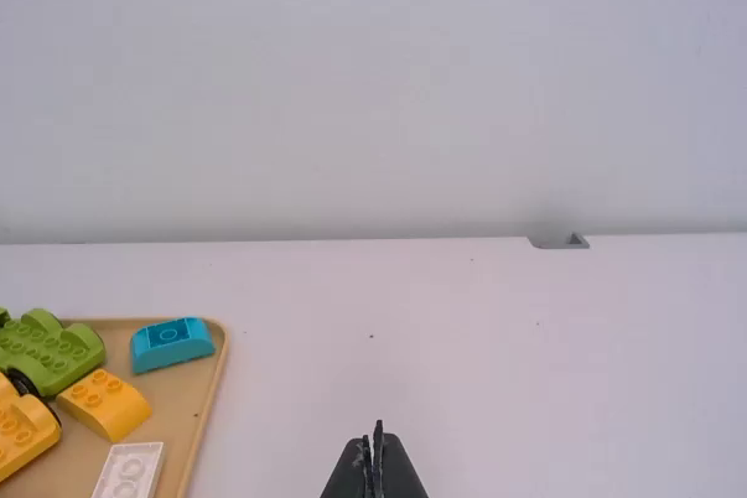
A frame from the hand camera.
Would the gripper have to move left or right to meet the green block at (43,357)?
left
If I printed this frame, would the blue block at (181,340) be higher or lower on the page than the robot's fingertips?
higher
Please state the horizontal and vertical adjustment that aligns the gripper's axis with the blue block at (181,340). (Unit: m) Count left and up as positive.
0.140, -0.129
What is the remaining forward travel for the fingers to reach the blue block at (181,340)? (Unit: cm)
25.0
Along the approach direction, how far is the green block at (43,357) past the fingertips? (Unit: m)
0.226
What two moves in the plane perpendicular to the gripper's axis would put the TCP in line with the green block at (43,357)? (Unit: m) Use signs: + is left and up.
0.236, -0.130
